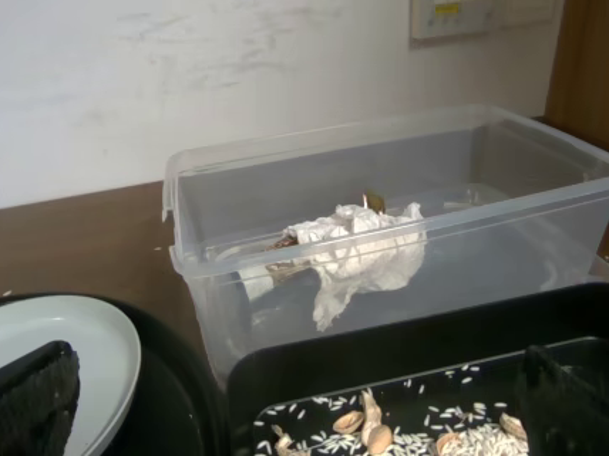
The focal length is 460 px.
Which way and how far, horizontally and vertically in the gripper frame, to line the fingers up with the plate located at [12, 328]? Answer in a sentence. Aligning the claw with the plate located at [12, 328] in the gripper frame takes 22.1 centimeters left and 16.9 centimeters down.
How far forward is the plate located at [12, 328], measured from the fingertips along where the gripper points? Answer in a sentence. The approach depth from the fingertips to the plate located at [12, 328] is about 20.9 centimeters.
